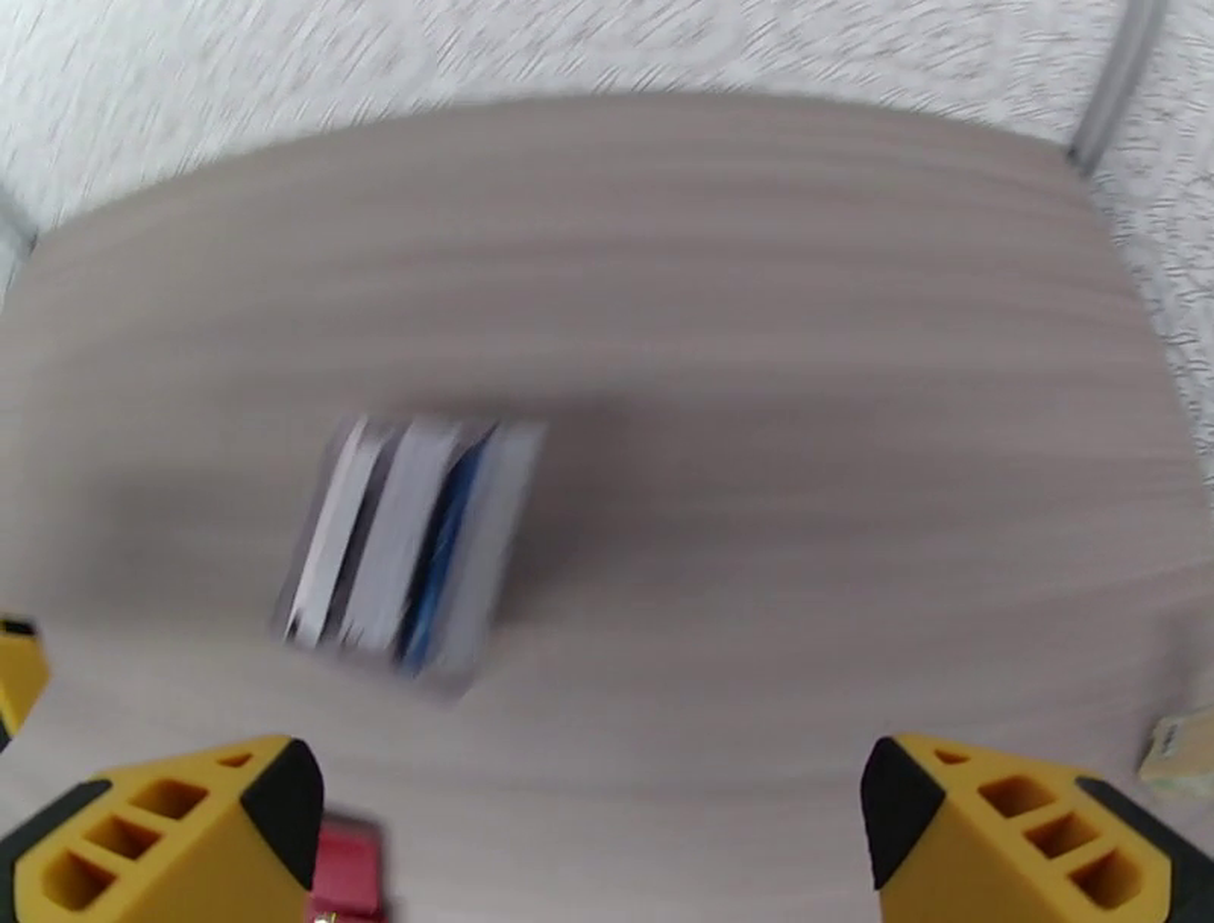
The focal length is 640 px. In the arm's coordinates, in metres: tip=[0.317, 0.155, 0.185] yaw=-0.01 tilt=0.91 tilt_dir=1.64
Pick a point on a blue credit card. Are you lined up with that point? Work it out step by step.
Blue credit card: at (452, 501)
Spot straight below the gripper: (649, 761)
Gap right in the picture ≈ -0.069 m
Gap up in the picture ≈ 0.093 m
Picture right, in the arm's axes = (cos(yaw), sin(yaw)) = (cos(-0.01), sin(-0.01)) = (1.000, -0.010)
Picture up, in the arm's axes = (-sin(yaw), cos(yaw)) = (0.010, 1.000)
Move = gap right · picture right + gap up · picture up = -0.069 · (1.000, -0.010) + 0.093 · (0.010, 1.000) = (-0.068, 0.094) m
Goal = tip + move = (0.317, 0.155) + (-0.068, 0.094) = (0.249, 0.249) m
Distance to move = √((-0.068)² + 0.094²) = 0.116 m
Lined up (within 0.02 m)? 0.116 ≥ 0.02, so no
